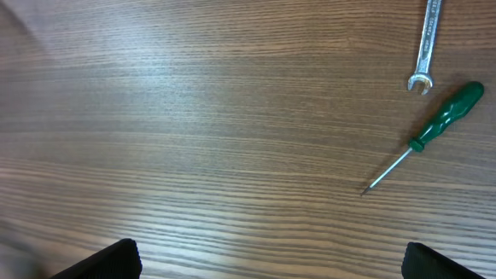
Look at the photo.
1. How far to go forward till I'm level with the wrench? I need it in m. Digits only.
0.180
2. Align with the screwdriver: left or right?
right
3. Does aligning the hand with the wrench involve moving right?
Yes
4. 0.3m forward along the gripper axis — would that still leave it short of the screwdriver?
No
